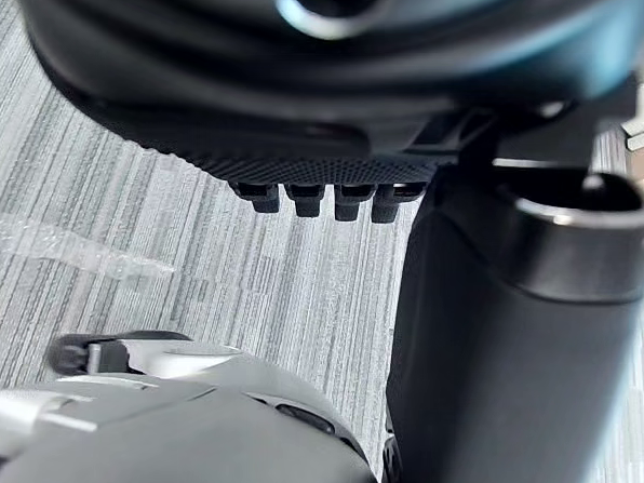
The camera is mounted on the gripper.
* **distance camera to the surface at 279,302:** 62.6 centimetres.
* **est. distance the surface at 95,333 to the surface at 110,317:** 2.9 centimetres.
* **the surface at 193,426 vs the surface at 110,317 nearer:** The surface at 193,426.
* **camera-to-surface at 263,47 distance:** 4.0 centimetres.
